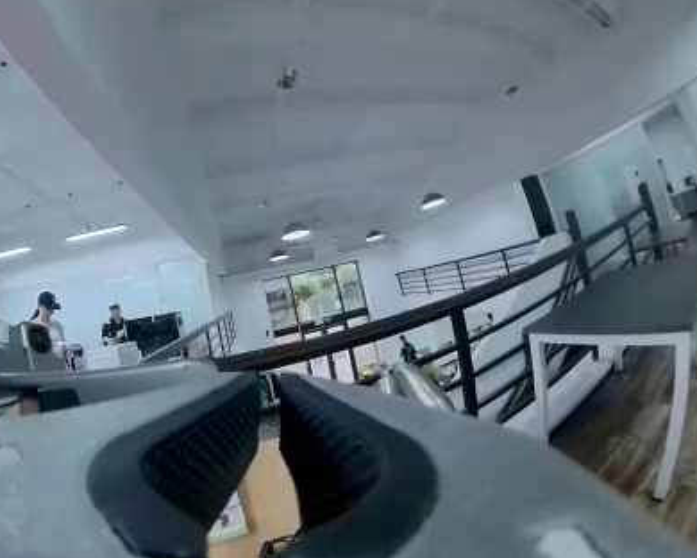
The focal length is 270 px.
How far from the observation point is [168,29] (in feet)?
4.503

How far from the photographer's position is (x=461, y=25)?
2.419 m

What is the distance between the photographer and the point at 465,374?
1321mm

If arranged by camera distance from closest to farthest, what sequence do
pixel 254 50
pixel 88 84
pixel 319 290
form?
pixel 88 84, pixel 254 50, pixel 319 290

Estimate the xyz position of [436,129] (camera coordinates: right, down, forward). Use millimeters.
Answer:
(1874, -2833, 4944)

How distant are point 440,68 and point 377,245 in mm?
4975

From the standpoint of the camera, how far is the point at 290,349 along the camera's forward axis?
1056 mm

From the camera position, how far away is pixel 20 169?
1.785 metres

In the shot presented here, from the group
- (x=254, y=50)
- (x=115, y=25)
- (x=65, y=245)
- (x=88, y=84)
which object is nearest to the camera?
(x=88, y=84)

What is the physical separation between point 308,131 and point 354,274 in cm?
431.2

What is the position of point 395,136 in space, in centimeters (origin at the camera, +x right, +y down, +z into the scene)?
(100.6, -263.3, 481.3)

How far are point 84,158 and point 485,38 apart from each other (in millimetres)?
5776

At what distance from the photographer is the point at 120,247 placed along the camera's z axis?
13.491ft

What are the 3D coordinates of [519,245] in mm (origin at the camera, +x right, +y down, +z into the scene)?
(3536, -576, 5437)

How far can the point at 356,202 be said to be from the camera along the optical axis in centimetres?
712.6

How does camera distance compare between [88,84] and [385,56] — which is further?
[385,56]

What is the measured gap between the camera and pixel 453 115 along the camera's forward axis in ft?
14.903

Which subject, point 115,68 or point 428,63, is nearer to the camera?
point 115,68

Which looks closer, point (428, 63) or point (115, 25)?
point (115, 25)

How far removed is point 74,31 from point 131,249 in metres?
5.150

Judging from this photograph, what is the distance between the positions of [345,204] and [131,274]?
545.0cm

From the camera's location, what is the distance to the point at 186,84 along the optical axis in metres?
2.082

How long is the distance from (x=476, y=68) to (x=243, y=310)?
664.1 cm
